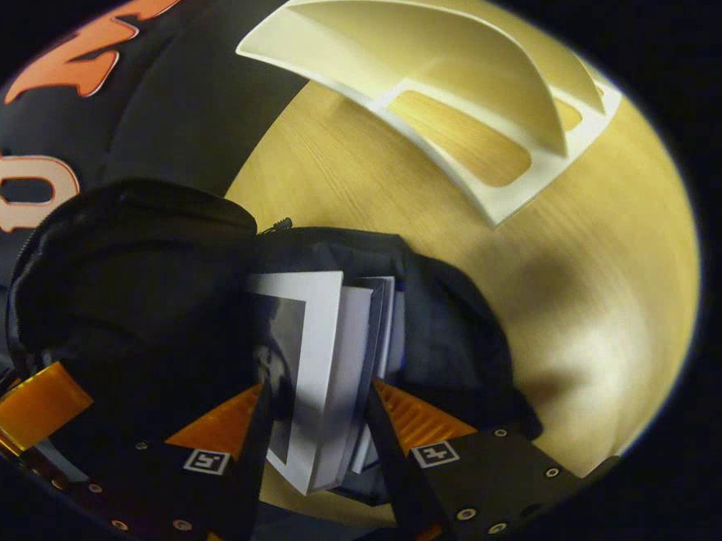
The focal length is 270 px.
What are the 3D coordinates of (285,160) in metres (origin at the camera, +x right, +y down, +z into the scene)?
(-0.111, -0.200, 0.370)

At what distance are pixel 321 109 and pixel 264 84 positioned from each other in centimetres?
17.3

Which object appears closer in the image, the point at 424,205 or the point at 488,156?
the point at 488,156

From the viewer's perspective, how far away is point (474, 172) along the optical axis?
166 mm

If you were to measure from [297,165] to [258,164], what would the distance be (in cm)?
16.4

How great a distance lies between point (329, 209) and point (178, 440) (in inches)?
10.32

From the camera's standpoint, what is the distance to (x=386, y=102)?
0.227 metres

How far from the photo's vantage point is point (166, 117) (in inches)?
11.92

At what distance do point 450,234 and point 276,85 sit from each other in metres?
0.479

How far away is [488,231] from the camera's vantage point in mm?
157

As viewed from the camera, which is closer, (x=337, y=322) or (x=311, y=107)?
(x=337, y=322)

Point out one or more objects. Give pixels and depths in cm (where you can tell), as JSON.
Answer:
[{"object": "grey portrait cover", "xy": [304, 346], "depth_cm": 12.4}, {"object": "bag", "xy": [133, 280]}]

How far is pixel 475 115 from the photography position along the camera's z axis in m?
0.165

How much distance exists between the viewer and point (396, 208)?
0.699 ft

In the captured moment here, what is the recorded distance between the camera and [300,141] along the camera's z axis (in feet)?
1.155

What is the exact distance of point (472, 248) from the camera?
16.4cm

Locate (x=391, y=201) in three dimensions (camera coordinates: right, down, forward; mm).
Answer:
(28, -67, 218)

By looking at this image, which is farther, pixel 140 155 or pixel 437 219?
pixel 140 155
